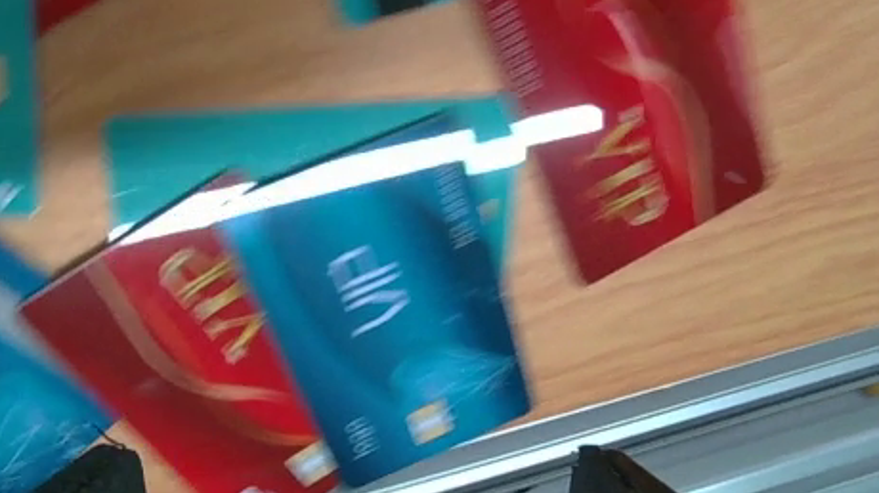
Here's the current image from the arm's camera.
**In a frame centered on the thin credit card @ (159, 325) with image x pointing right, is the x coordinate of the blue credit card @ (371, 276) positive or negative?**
positive

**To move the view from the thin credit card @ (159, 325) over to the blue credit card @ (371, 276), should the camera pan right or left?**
right

